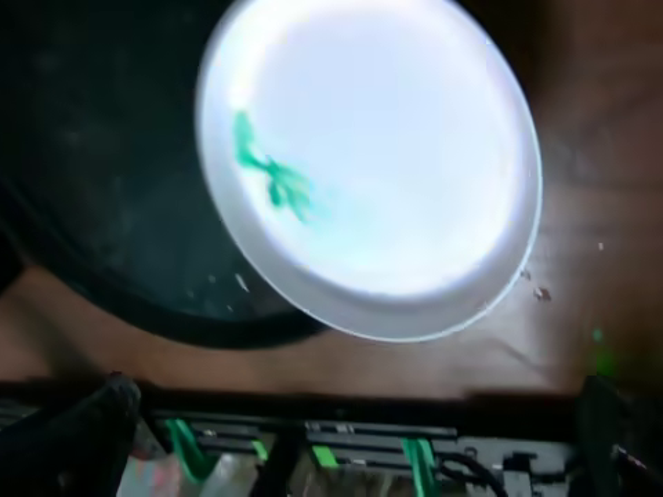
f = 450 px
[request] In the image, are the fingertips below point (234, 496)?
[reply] No.
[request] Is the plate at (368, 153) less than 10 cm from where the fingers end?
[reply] No.
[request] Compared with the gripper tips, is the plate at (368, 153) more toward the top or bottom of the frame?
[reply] Top.
